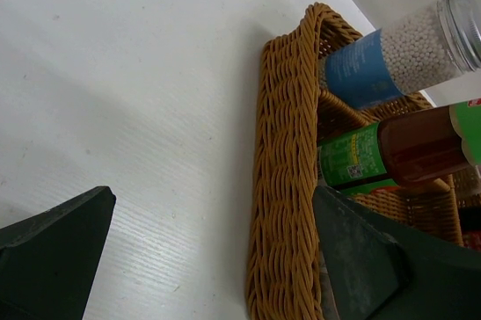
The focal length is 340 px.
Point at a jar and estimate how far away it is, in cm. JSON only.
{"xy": [434, 45], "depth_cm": 23.8}
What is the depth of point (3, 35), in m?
0.188
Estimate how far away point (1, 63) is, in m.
0.184
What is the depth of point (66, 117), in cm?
19.9
